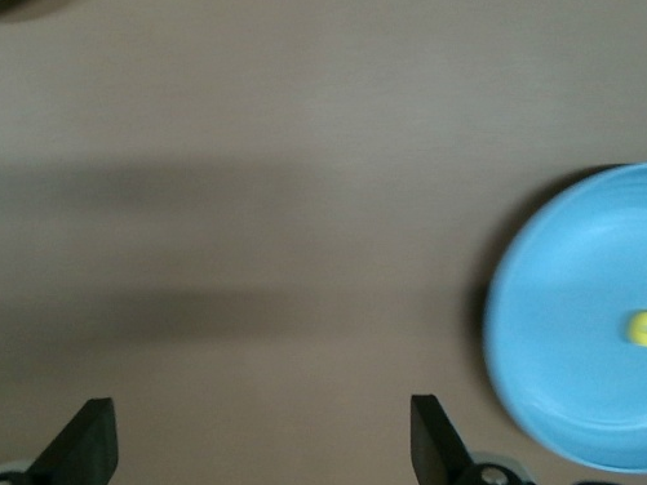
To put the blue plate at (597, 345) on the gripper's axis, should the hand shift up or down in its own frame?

Down.

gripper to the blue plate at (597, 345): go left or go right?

Right.

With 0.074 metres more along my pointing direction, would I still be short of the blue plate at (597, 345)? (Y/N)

Y.

